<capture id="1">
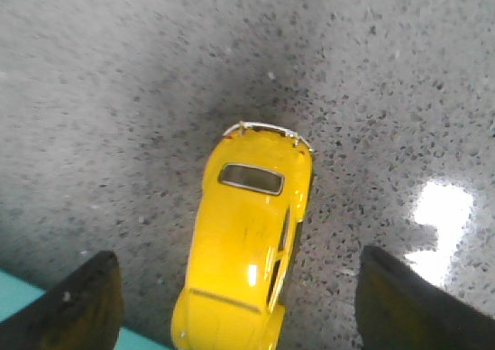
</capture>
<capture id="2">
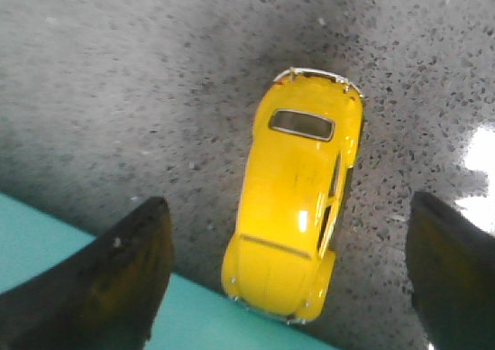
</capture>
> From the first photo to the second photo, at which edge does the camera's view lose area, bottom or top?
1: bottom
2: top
2: top
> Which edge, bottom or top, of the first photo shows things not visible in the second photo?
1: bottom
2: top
2: top
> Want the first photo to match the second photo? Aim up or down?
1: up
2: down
2: down
